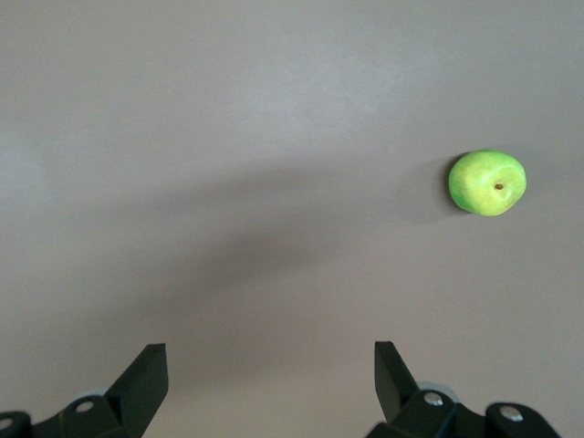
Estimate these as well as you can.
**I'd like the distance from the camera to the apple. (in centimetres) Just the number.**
40.8

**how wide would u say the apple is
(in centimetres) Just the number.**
8.4

